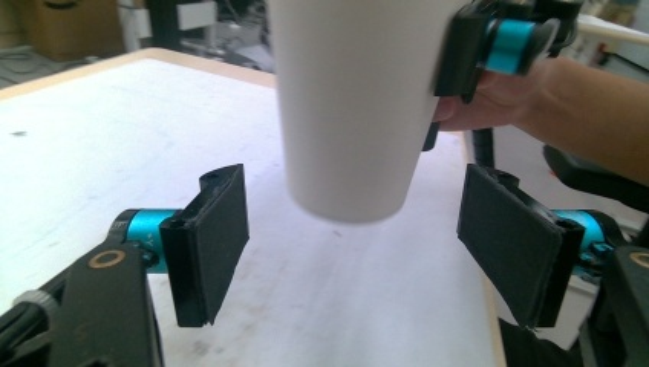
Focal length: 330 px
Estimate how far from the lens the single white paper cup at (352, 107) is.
10.0 cm
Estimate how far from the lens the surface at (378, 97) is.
9.8 cm
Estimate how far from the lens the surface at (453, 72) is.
10.1 cm
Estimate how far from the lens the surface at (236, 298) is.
20.7 cm
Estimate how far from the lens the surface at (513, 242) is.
7.9 cm
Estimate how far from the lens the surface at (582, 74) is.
25.5 cm
